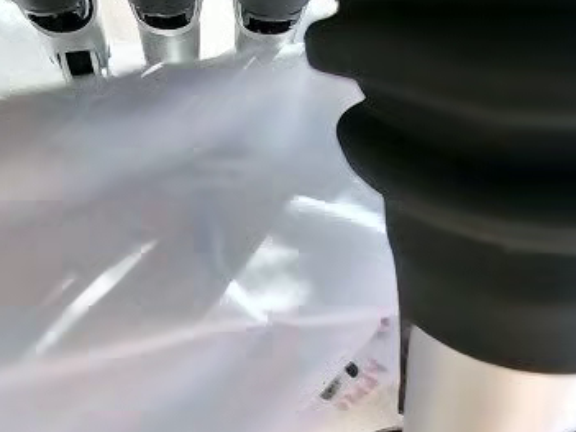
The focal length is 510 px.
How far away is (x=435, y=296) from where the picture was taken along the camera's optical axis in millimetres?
71

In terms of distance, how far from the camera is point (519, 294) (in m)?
0.063

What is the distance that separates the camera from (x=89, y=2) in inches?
4.49

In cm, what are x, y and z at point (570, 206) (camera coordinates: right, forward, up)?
(2.8, 5.6, 0.1)

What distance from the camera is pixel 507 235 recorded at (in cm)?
5.8

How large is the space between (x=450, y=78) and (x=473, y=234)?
0.018 m

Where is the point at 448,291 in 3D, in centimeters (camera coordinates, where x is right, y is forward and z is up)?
(2.0, 6.9, -1.0)

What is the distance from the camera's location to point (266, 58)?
130 mm

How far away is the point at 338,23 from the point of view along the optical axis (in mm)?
62

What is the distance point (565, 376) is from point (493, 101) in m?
0.054

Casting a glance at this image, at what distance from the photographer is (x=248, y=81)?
131mm

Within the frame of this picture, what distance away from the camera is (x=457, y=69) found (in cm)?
5.2

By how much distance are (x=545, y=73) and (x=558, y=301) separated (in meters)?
0.027

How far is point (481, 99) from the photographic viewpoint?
5.2 cm

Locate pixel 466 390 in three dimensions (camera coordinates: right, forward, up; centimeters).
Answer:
(3.1, 9.2, -3.0)
